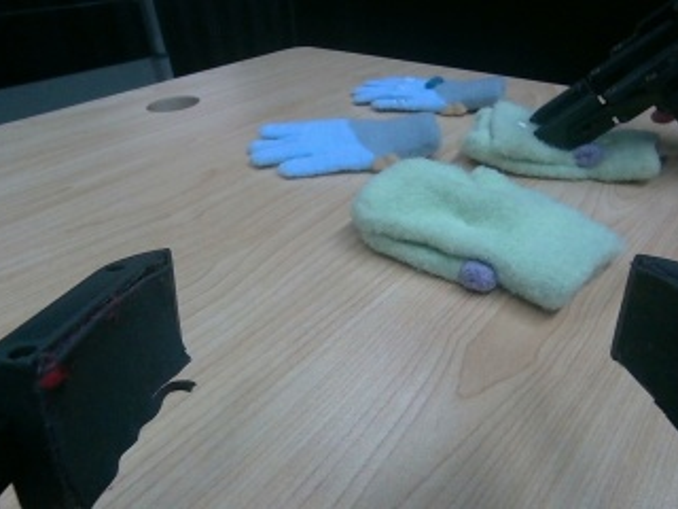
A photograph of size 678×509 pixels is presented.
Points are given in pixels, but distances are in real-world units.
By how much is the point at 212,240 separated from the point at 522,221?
0.153 metres

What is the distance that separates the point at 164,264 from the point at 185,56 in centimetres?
167.5

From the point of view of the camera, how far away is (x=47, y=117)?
437 millimetres

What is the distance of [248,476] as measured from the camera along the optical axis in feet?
0.447

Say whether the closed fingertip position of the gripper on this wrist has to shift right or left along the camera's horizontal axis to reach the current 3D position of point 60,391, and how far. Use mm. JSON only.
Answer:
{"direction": "left", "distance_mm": 50}

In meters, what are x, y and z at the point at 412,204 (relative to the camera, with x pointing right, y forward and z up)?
(0.034, 0.214, 0.023)

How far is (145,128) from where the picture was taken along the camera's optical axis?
1.299ft

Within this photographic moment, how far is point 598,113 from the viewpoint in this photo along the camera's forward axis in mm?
256

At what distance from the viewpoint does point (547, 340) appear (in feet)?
0.564

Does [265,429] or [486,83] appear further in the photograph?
[486,83]

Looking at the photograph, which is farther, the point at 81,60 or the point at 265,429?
the point at 81,60

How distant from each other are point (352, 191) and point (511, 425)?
0.559ft

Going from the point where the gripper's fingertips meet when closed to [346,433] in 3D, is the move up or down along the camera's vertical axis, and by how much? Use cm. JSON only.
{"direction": "down", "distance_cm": 4.9}

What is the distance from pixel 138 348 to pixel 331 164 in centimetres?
23.5

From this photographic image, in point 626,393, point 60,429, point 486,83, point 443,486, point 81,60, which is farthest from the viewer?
point 81,60

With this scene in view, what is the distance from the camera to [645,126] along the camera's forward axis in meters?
0.342

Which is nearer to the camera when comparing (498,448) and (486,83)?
(498,448)

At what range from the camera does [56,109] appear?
4.909 ft

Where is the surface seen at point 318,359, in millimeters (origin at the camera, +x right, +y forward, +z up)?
(-7, 172, -39)

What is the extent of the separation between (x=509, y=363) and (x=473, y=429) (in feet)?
0.106

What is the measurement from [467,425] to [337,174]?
0.626ft

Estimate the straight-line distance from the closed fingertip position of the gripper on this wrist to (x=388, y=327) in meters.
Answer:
0.074

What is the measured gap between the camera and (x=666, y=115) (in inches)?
11.05

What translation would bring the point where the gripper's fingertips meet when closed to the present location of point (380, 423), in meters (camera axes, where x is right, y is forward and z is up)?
(0.000, 0.035, -0.047)

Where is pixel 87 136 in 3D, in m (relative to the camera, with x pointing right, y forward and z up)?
(-0.208, 0.387, 0.098)

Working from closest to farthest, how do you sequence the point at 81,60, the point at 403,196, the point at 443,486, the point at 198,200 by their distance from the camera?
the point at 443,486 < the point at 403,196 < the point at 198,200 < the point at 81,60

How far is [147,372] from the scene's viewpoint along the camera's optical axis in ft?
0.264
